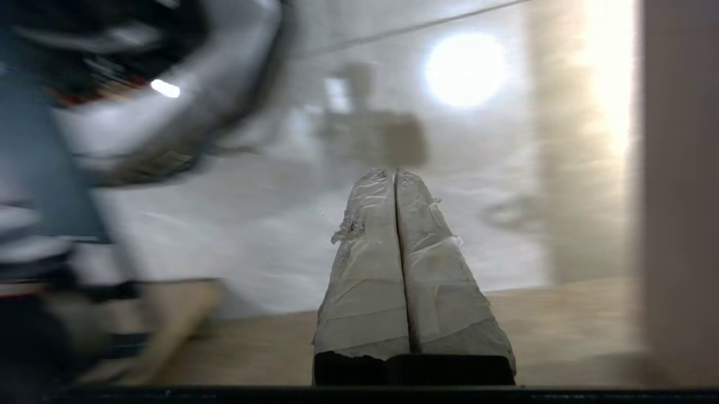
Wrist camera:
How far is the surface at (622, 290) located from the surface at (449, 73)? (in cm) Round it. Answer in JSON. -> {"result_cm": 55}
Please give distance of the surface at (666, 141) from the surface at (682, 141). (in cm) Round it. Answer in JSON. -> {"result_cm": 2}
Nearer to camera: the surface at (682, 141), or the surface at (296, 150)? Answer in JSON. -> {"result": "surface at (682, 141)"}
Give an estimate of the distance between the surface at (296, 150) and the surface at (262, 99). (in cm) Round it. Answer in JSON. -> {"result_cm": 12}
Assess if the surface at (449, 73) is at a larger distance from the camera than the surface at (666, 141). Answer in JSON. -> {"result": true}
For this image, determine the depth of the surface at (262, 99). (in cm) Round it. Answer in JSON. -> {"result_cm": 72}
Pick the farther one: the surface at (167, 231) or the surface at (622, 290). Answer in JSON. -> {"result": "surface at (167, 231)"}
